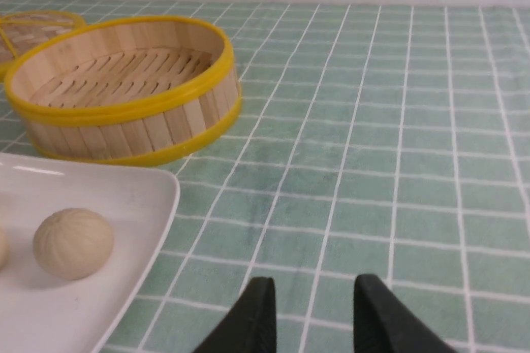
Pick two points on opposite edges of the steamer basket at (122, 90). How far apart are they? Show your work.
Physical span ≈ 19.9 cm
Opposite edges: (20, 116), (235, 71)
Apparent span = √((235 - 20)² + (116 - 71)²) = 220 px
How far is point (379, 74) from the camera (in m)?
0.543
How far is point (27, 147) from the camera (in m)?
0.473
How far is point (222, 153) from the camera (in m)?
0.442
